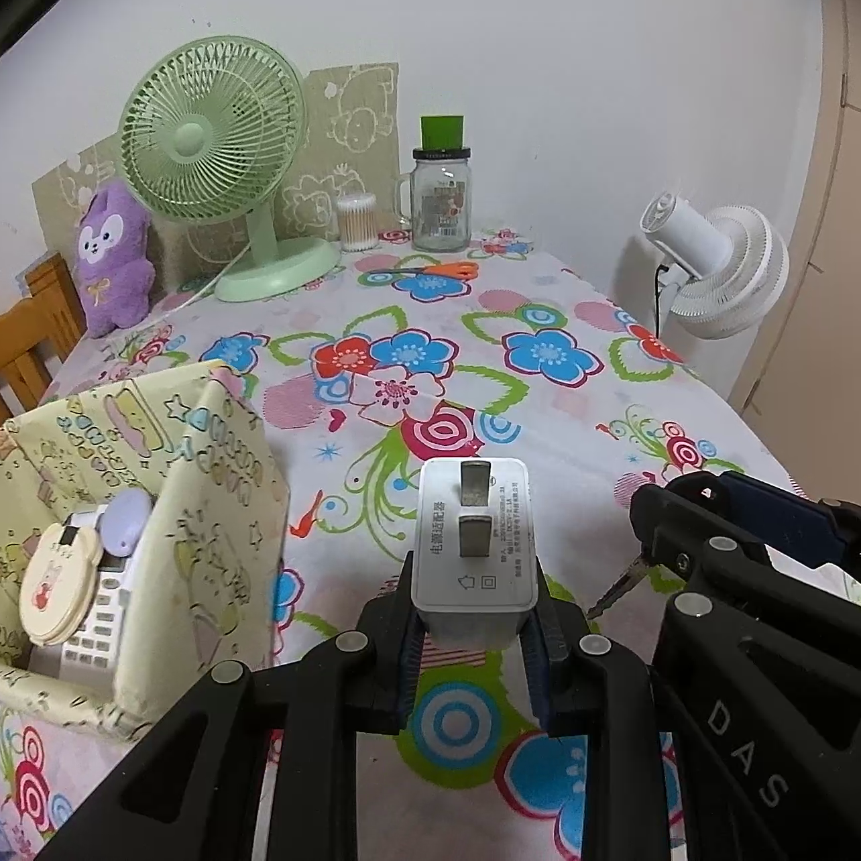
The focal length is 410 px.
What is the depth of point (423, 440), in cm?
25.8
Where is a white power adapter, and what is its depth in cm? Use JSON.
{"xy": [472, 565], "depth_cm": 8.6}
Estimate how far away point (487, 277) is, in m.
0.43
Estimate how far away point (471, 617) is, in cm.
8.3
